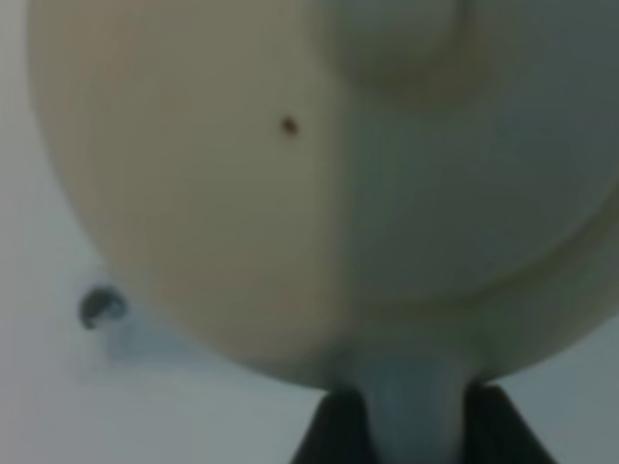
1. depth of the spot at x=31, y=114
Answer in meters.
0.218 meters
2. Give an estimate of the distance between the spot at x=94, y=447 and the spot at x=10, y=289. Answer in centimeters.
4.2 centimeters
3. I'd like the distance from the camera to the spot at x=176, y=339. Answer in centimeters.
23.7 centimeters
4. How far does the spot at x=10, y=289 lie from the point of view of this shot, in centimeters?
22.3 centimeters
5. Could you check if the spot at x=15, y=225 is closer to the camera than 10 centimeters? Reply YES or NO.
NO
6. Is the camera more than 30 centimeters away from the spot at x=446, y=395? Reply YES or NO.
NO
